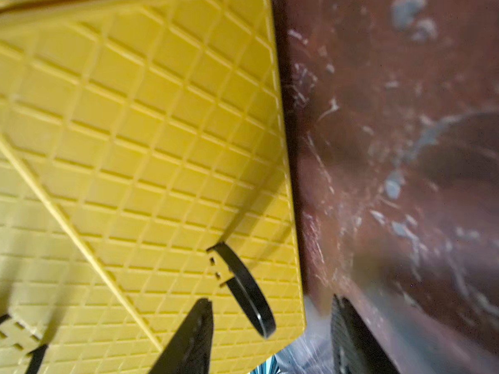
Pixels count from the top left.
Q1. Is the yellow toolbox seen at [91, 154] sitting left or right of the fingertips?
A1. left

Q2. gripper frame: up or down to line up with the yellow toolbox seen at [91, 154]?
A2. up

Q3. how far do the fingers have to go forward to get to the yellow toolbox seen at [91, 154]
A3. 0.5 cm

